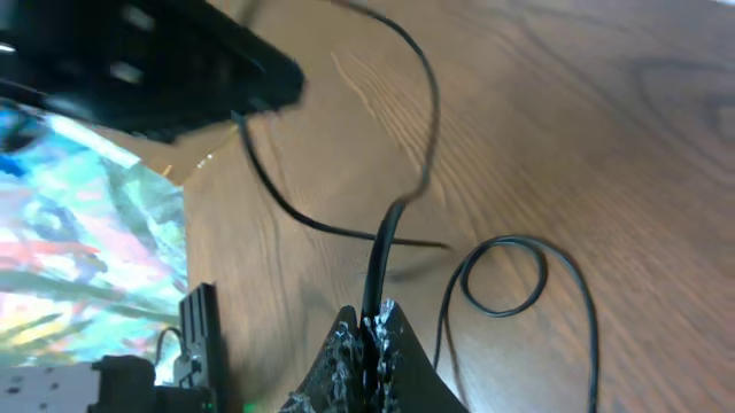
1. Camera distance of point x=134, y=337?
It's roughly 1.178 m from the lens.
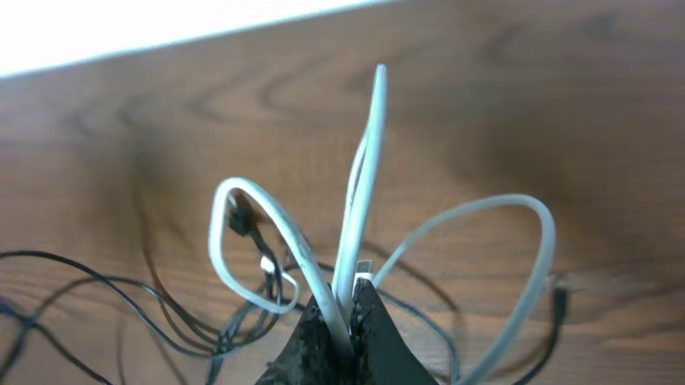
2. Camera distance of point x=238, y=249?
It's roughly 0.351 m from the lens.
